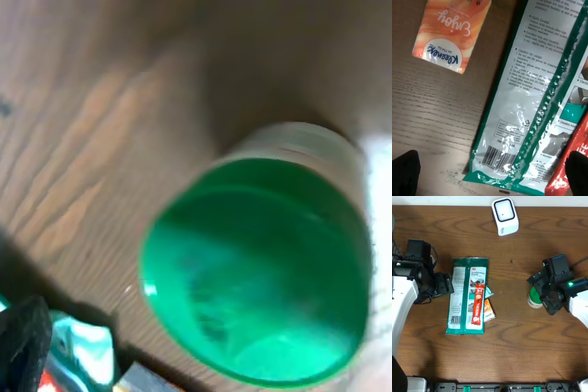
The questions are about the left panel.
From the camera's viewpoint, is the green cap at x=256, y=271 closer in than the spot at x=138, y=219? Yes
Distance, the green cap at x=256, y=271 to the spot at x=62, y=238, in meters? Approx. 0.199 m
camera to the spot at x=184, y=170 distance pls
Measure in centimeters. Approx. 18.8 cm
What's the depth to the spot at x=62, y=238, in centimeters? Approx. 25.2 cm
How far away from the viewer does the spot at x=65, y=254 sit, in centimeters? Approx. 25.7 cm
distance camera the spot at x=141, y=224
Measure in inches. Approx. 8.5 in
